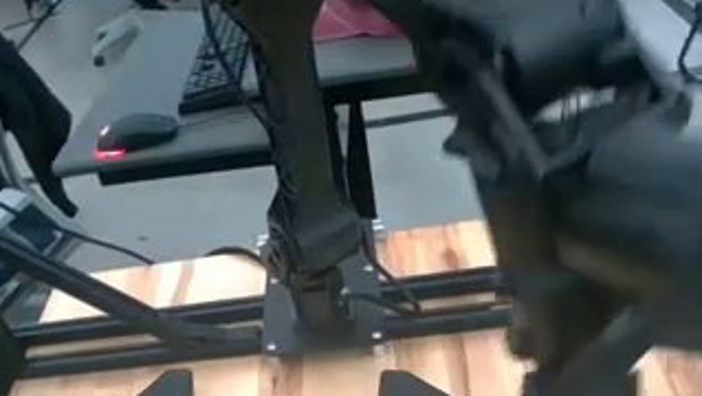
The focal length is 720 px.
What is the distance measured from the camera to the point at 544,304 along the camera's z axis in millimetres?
364

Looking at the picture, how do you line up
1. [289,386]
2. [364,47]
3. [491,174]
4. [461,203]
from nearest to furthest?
[491,174] → [289,386] → [364,47] → [461,203]

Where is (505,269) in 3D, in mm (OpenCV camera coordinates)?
(75, 37, 371)

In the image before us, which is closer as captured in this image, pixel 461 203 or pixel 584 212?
pixel 584 212

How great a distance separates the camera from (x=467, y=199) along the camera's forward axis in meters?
2.391

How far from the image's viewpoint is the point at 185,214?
8.241 feet

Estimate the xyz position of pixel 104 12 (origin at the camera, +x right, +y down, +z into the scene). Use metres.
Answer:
(-1.461, -1.104, 4.169)

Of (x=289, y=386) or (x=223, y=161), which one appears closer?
(x=289, y=386)

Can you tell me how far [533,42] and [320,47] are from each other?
748 mm

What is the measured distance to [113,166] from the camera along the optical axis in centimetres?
103.0

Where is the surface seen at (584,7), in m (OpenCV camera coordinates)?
(0.094, -0.077, 0.326)

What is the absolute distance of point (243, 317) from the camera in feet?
2.571

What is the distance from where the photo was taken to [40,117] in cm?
171.3

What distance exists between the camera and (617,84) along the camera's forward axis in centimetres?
33.6

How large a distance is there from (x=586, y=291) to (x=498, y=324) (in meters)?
0.397

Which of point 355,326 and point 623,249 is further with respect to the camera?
point 355,326

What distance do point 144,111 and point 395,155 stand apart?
1622 millimetres

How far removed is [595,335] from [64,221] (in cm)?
182.1

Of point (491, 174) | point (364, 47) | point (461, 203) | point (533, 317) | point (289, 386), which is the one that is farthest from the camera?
point (461, 203)

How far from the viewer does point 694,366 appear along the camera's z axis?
0.673 m

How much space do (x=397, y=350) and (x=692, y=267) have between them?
472 mm

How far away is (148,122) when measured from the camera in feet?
3.470

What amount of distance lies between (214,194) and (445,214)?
2.749 feet
